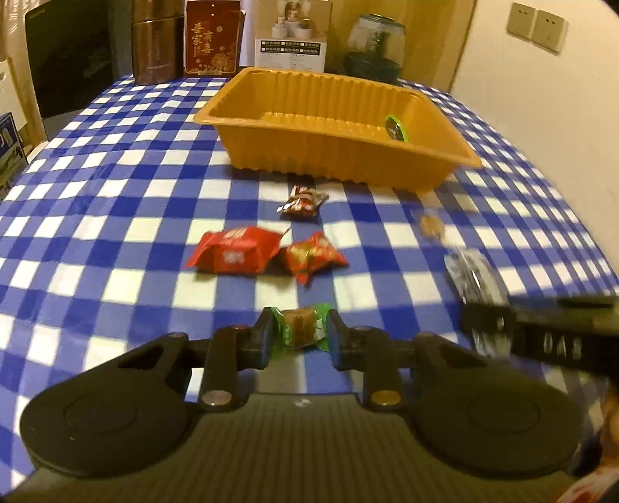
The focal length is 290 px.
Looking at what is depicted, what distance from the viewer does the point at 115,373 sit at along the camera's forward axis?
0.198 feet

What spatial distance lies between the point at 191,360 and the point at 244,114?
31.6cm

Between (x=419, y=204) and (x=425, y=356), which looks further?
(x=419, y=204)

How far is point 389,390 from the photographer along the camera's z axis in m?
0.063

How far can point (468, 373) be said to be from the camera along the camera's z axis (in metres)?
0.063

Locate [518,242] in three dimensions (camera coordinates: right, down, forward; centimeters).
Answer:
(24.6, -0.3, 26.2)

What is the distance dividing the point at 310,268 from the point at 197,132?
0.247 m

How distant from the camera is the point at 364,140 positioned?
226mm

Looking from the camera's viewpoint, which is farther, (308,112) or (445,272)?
(308,112)

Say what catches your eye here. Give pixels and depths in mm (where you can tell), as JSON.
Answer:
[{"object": "small dark red packet", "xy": [304, 198], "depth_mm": 244}, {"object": "green-wrapped candy", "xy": [301, 328], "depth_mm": 153}, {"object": "red box", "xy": [212, 39], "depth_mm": 432}, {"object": "glass jar", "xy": [373, 46]}, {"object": "orange plastic tray", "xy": [348, 154], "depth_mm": 252}, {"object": "brown canister", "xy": [156, 46], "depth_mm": 404}]

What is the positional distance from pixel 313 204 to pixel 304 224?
2.0cm

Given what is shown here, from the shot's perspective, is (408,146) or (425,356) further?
(408,146)

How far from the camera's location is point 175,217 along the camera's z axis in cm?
22.6

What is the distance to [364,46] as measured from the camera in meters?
0.473

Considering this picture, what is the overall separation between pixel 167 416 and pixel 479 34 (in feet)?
2.872

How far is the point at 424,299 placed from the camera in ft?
0.654

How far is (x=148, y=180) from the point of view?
25.4 cm

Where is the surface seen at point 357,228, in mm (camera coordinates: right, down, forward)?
(47, -15, 243)
